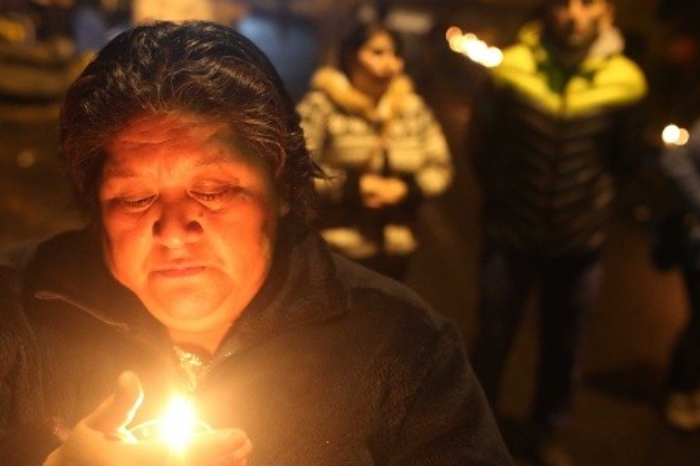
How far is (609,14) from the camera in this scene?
4141mm

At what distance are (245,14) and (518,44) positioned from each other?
2390 cm

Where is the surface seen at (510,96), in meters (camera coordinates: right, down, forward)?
(0.82, -0.70, 4.23)

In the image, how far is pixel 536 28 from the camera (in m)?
4.41

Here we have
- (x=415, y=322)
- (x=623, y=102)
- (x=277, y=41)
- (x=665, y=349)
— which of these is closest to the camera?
(x=415, y=322)

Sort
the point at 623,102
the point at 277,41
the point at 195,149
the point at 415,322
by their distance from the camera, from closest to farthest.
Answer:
1. the point at 195,149
2. the point at 415,322
3. the point at 623,102
4. the point at 277,41

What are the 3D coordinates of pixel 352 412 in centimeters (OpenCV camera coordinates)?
(0, 37, 167)

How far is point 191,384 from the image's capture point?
5.48ft

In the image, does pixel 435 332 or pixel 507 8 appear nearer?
pixel 435 332

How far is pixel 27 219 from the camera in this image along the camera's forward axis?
25.2ft

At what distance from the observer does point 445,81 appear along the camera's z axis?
20.8m

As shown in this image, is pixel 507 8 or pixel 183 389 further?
pixel 507 8

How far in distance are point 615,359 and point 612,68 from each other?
304 centimetres

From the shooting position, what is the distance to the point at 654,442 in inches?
207

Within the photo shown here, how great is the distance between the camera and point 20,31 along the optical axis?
14.4 m

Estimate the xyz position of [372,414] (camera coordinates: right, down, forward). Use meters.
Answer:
(0.05, 0.38, 1.68)

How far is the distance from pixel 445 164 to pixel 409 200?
0.31m

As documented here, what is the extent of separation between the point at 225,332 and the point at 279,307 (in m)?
0.13

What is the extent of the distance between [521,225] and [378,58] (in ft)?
3.73

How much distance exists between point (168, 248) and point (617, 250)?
8562 mm

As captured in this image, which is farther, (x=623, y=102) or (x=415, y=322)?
(x=623, y=102)

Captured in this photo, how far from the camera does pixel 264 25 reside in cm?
2764

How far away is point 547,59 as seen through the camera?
416 centimetres
